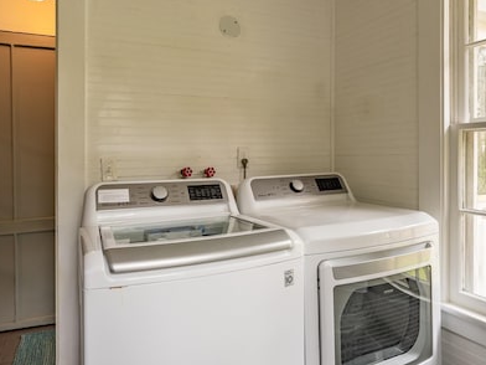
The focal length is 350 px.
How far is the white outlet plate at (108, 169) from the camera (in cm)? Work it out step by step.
Edge pixels: (107, 157), (107, 181)
Actual size ≈ 12.2 cm
Size in pixels = 181 - 157 = 24 px
Depth = focal length × actual size / size in pixels = 350 × 12.2 / 24 = 177.9 cm
